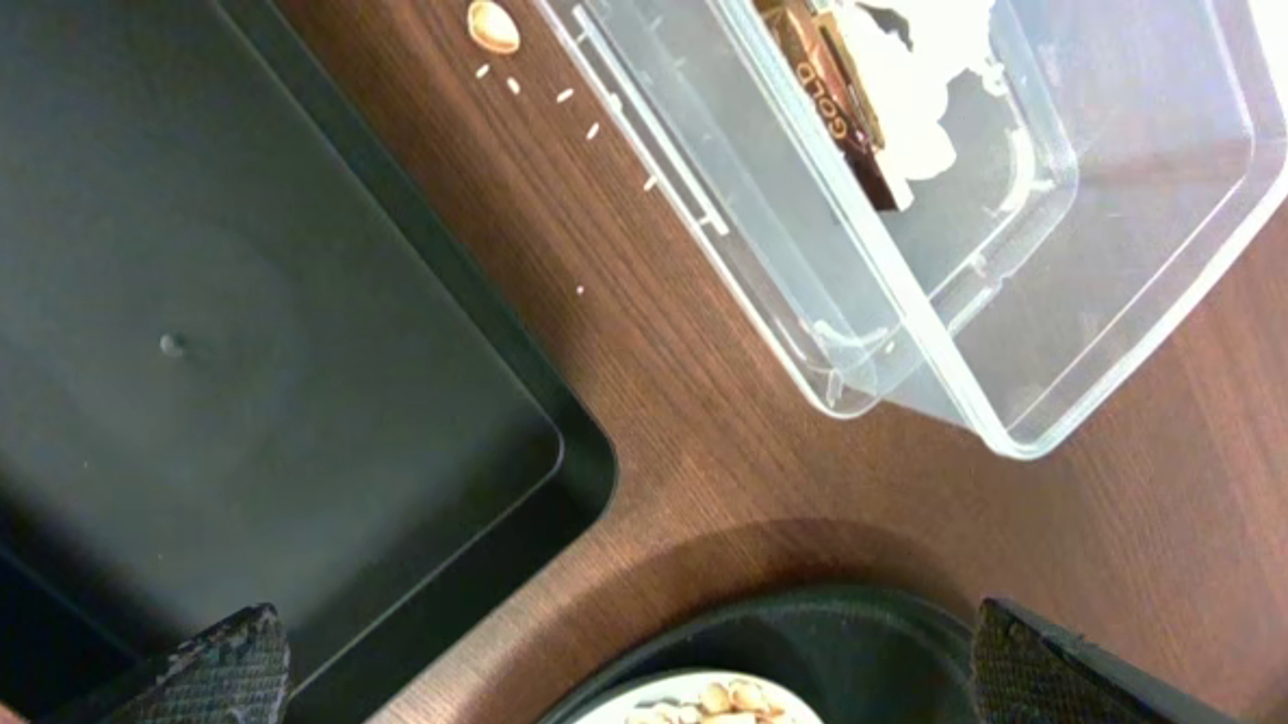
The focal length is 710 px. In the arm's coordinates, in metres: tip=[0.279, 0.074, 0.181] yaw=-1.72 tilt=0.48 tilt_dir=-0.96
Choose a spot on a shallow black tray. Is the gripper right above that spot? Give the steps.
Shallow black tray: pixel (265, 419)
Where the gripper would land: (458, 417)
Gap right in the image: about -0.067 m
Gap up in the image: about 0.003 m
Image right, in the arm's axes = (cos(yaw), sin(yaw)) = (cos(-1.72), sin(-1.72)) = (-0.149, -0.989)
Image up, in the arm's axes = (-sin(yaw), cos(yaw)) = (0.989, -0.149)
Move = gap right * image right + gap up * image up = -0.067 * (-0.149, -0.989) + 0.003 * (0.989, -0.149) = (0.013, 0.066) m
Target = tip + move = (0.279, 0.074) + (0.013, 0.066) = (0.292, 0.140) m
Distance to move = sqrt(0.013^2 + 0.066^2) = 0.067 m
Lined up (within 0.02 m)? 0.067 >= 0.02, so no
